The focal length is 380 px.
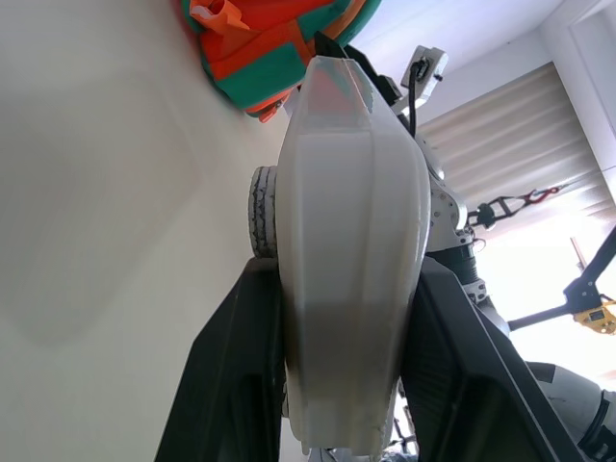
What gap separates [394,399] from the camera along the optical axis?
0.262 feet

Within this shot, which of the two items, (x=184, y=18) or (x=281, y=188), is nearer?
(x=281, y=188)

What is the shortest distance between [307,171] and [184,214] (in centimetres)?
23.0

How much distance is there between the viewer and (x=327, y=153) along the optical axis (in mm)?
61

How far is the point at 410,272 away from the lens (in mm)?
63

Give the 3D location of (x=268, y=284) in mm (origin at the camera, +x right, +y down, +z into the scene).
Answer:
(-7, 9, 69)

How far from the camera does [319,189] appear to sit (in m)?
0.06

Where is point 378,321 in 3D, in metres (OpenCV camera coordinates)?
(0.012, 0.016, 0.066)

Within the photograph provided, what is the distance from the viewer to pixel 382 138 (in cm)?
6.2

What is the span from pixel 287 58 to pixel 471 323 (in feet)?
1.25

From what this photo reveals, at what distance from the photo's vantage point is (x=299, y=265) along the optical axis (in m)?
0.06

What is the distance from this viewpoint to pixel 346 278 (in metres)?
0.06

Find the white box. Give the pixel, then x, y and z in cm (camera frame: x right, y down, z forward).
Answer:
(347, 241), at (0.6, 0.1, 6.1)

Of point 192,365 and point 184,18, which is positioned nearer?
point 192,365

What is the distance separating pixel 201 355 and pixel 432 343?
1.45 inches

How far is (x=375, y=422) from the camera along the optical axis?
3.24 inches
